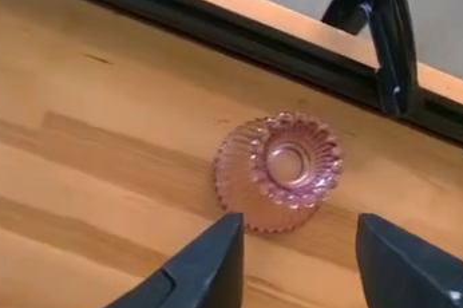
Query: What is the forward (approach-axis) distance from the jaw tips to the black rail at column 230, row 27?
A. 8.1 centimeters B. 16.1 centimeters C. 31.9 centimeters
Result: B. 16.1 centimeters
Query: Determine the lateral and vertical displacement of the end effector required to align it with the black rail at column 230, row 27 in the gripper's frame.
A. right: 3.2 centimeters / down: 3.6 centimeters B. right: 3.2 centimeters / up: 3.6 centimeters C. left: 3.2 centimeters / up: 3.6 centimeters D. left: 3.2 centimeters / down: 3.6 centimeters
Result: C. left: 3.2 centimeters / up: 3.6 centimeters
